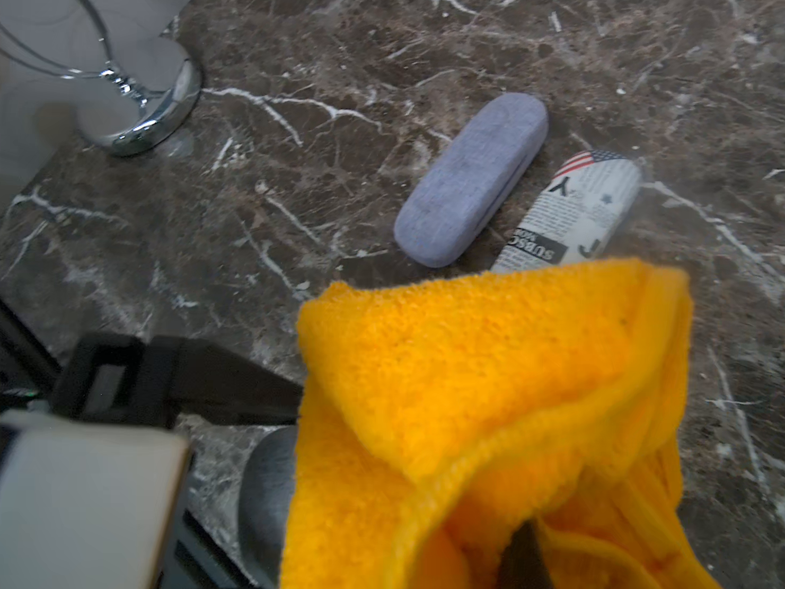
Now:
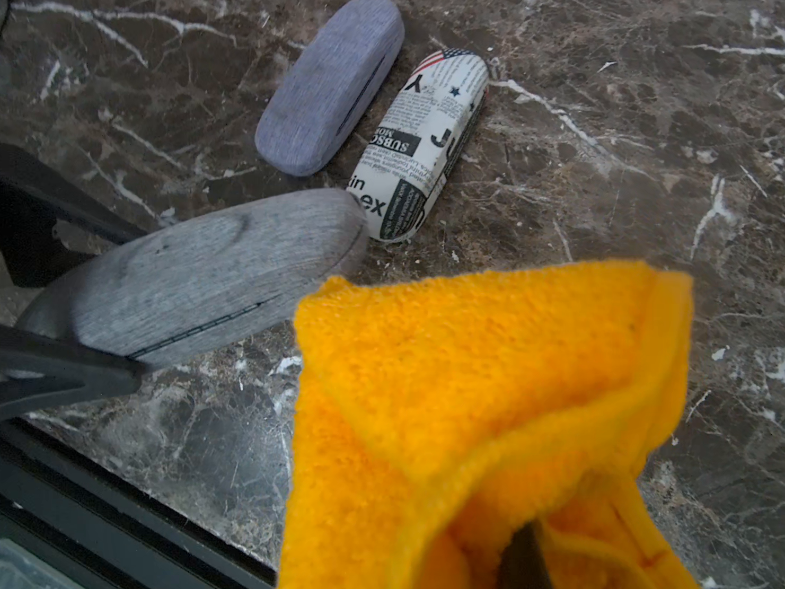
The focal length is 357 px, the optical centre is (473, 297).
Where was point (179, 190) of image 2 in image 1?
[315, 264]
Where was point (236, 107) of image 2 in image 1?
[375, 189]
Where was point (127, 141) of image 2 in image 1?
[276, 213]
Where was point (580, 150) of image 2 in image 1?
[741, 267]
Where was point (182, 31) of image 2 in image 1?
[334, 116]
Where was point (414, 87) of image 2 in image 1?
[560, 189]
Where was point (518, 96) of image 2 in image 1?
[666, 200]
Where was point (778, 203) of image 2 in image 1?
out of view
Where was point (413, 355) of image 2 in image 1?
moved
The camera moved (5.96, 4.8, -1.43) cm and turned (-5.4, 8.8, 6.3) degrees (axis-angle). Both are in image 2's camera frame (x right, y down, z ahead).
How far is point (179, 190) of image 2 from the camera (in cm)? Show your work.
In image 1: (315, 264)
Lens distortion: small
With the camera's turn undone = (315, 264) rotated by (5.4, -8.8, -6.3) degrees = (237, 248)
Shift in x = 237 - 179 = 58 px
Pixels from centre = 237 - 473 = -236 px
Depth = (focal length * move right - pixels from centre * move ahead) / shift = (357 * 5.96 - (-236) * (-1.43)) / 58 = (2127.72 - 337.48) / 58 = 1790.24 / 58 = 30.9 cm
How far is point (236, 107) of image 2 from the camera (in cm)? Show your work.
In image 1: (375, 189)
Lens distortion: small, but non-square pixels can throw off triangulation
Estimated depth: about 31.7 cm
